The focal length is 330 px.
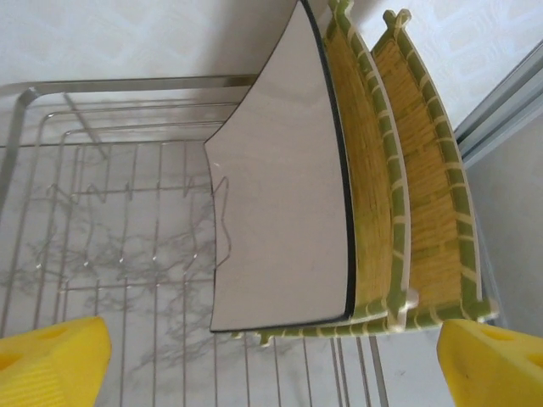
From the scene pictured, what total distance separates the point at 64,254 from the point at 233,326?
0.226 m

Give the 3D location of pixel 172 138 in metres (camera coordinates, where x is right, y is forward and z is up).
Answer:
(-0.125, 0.423, 0.086)

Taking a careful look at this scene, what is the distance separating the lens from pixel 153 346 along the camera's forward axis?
352 millimetres

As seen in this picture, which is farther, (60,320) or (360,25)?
(60,320)

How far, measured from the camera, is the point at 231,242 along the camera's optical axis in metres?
0.320

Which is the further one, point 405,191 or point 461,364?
point 405,191

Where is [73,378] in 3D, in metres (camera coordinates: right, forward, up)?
(-0.047, 0.079, -0.041)

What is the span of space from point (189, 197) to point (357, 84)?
253 mm

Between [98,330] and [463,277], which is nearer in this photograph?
[98,330]

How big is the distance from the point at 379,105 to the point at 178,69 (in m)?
0.205

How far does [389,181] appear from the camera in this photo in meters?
0.194

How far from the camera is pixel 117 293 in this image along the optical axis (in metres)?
0.369

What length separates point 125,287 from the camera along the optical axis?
14.62 inches

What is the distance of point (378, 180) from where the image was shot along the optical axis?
0.669 ft

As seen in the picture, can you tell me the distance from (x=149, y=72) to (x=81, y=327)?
29.6 cm

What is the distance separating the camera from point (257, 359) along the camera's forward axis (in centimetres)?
35.2

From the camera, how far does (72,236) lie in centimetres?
38.8

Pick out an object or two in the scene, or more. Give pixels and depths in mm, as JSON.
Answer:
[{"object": "dish rack", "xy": [127, 83], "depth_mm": 330}]
